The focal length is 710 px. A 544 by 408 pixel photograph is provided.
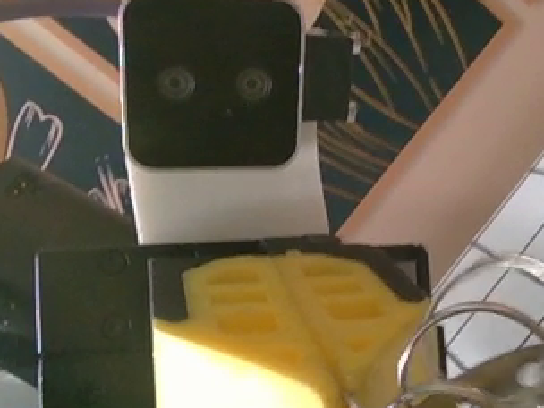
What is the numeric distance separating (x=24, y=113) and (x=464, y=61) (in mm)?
467

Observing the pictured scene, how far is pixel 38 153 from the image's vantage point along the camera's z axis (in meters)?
0.753

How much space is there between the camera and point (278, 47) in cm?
17.1

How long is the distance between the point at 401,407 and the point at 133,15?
4.16 inches

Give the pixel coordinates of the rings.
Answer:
(501, 358)

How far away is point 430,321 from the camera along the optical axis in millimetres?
123

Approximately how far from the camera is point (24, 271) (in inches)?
9.46

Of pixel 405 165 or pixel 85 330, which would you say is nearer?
pixel 85 330

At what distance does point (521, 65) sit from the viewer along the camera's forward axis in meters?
0.780

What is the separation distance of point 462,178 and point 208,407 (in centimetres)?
72.2

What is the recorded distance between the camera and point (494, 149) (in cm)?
79.1

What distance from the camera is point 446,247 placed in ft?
2.615

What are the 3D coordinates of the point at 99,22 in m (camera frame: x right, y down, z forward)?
(-0.171, -0.182, 0.741)

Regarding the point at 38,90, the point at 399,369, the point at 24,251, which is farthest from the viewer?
the point at 38,90

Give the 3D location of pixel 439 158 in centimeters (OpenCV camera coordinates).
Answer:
(19.0, -5.2, 78.7)

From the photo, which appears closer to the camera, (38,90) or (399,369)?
(399,369)

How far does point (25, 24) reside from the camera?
735 millimetres

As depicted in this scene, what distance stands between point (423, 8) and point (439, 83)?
8.3 centimetres
